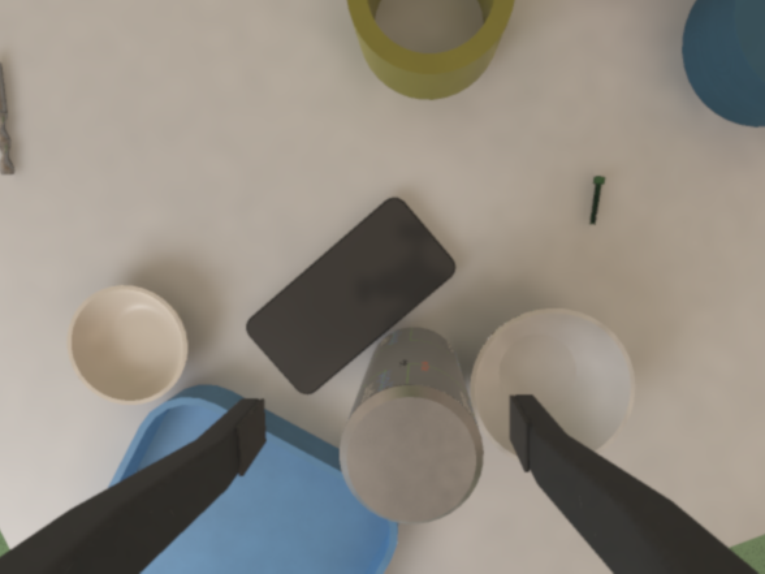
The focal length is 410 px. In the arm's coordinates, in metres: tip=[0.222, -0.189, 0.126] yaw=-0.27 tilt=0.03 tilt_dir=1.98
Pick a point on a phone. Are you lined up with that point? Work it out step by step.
Phone: at (350, 296)
Going straight down, the gripper lands at: (403, 323)
Gap right in the image ≈ -0.036 m
Gap up in the image ≈ 0.023 m
Image right, in the arm's axes = (cos(yaw), sin(yaw)) = (cos(-0.27), sin(-0.27)) = (0.964, -0.267)
Image up, in the arm's axes = (-sin(yaw), cos(yaw)) = (0.267, 0.964)
Move = gap right · image right + gap up · image up = -0.036 · (0.964, -0.267) + 0.023 · (0.267, 0.964) = (-0.029, 0.032) m
Goal = tip + move = (0.222, -0.189) + (-0.029, 0.032) = (0.193, -0.157) m
Length of the move = √((-0.029)² + 0.032²) = 0.043 m
Lined up (within 0.02 m)? 0.043 ≥ 0.02, so no
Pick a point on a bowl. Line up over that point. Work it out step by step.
Bowl: at (557, 374)
Going straight down, the gripper lands at: (403, 323)
Gap right in the image ≈ 0.111 m
Gap up in the image ≈ -0.038 m
Image right, in the arm's axes = (cos(yaw), sin(yaw)) = (cos(-0.27), sin(-0.27)) = (0.964, -0.267)
Image up, in the arm's axes = (-sin(yaw), cos(yaw)) = (0.267, 0.964)
Move = gap right · image right + gap up · image up = 0.111 · (0.964, -0.267) + (-0.038) · (0.267, 0.964) = (0.097, -0.066) m
Goal = tip + move = (0.222, -0.189) + (0.097, -0.066) = (0.319, -0.255) m
Length of the move = √(0.097² + (-0.066)²) = 0.117 m
Lined up before the move (within 0.02 m)? 0.117 ≥ 0.02, so no
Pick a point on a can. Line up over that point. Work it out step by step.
Can: at (413, 431)
Going straight down, the gripper lands at: (403, 323)
Gap right in the image ≈ 0.009 m
Gap up in the image ≈ -0.021 m
Image right, in the arm's axes = (cos(yaw), sin(yaw)) = (cos(-0.27), sin(-0.27)) = (0.964, -0.267)
Image up, in the arm's axes = (-sin(yaw), cos(yaw)) = (0.267, 0.964)
Move = gap right · image right + gap up · image up = 0.009 · (0.964, -0.267) + (-0.021) · (0.267, 0.964) = (0.003, -0.023) m
Goal = tip + move = (0.222, -0.189) + (0.003, -0.023) = (0.225, -0.212) m
Length of the move = √(0.003² + (-0.023)²) = 0.023 m
Lined up before the move (within 0.02 m)? 0.023 ≥ 0.02, so no
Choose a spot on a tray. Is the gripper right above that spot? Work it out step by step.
Tray: at (266, 503)
Going straight down, the gripper lands at: (403, 323)
Gap right in the image ≈ -0.107 m
Gap up in the image ≈ -0.135 m
Image right, in the arm's axes = (cos(yaw), sin(yaw)) = (cos(-0.27), sin(-0.27)) = (0.964, -0.267)
Image up, in the arm's axes = (-sin(yaw), cos(yaw)) = (0.267, 0.964)
Move = gap right · image right + gap up · image up = -0.107 · (0.964, -0.267) + (-0.135) · (0.267, 0.964) = (-0.139, -0.102) m
Goal = tip + move = (0.222, -0.189) + (-0.139, -0.102) = (0.083, -0.291) m
Length of the move = √((-0.139)² + (-0.102)²) = 0.172 m
Lined up (within 0.02 m)? 0.172 ≥ 0.02, so no
